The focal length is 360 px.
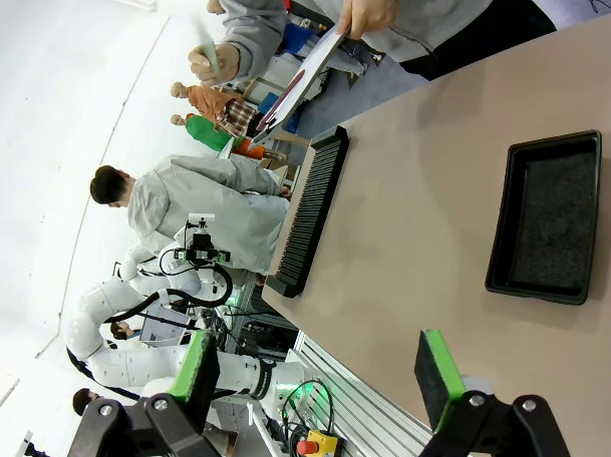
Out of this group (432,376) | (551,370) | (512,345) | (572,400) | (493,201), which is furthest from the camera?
(493,201)

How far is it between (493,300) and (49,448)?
3437 millimetres

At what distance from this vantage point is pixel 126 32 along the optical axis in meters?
4.775

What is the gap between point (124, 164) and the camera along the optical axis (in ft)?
16.435

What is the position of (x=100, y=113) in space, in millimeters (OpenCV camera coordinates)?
(-3149, -1778, 4767)

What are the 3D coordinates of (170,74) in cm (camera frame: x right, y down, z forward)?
(-218.0, -248.8, 519.9)

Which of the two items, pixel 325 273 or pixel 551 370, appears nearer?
pixel 551 370

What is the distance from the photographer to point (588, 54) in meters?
0.332

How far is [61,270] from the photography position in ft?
15.347

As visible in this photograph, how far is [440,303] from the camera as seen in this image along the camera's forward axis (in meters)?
0.488

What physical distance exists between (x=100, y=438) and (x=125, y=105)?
5.906 m

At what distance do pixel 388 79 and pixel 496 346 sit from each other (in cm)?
282.2

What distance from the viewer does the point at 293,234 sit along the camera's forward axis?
3.505ft

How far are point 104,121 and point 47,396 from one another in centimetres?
397.0

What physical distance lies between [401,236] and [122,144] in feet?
17.768

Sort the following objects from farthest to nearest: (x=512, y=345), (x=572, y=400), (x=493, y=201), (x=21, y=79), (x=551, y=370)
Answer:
1. (x=21, y=79)
2. (x=493, y=201)
3. (x=512, y=345)
4. (x=551, y=370)
5. (x=572, y=400)

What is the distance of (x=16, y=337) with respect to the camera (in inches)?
151.71

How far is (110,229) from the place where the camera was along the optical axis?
499.1cm

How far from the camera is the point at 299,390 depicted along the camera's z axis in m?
1.013

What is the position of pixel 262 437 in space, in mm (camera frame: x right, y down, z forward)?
(-147, 713, 1087)

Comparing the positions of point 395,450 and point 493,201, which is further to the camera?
point 395,450

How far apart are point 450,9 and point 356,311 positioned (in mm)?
629

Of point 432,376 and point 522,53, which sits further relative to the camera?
point 522,53
